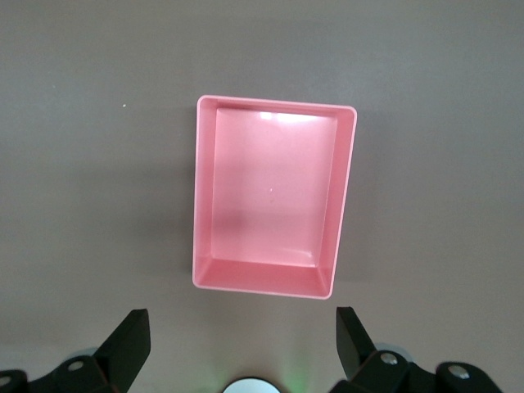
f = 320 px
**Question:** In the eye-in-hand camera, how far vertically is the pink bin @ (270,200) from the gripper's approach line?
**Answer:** up by 0.3cm

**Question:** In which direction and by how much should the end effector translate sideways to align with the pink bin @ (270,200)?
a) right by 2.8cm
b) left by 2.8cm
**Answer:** a

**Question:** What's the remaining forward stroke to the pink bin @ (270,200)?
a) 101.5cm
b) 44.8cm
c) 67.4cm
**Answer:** b

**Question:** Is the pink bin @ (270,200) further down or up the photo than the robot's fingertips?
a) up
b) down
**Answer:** a

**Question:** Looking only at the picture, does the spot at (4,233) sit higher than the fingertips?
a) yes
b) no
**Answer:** a

